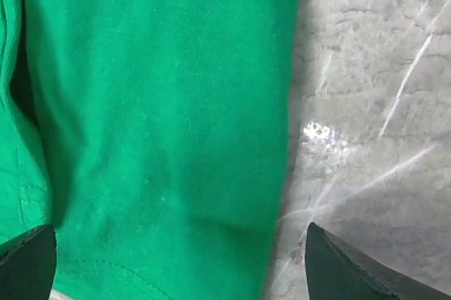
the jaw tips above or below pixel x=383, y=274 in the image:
above
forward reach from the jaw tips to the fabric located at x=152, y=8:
6.1 centimeters
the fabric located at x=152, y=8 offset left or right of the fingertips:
0.9 centimeters to the left
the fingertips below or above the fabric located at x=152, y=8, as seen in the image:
below
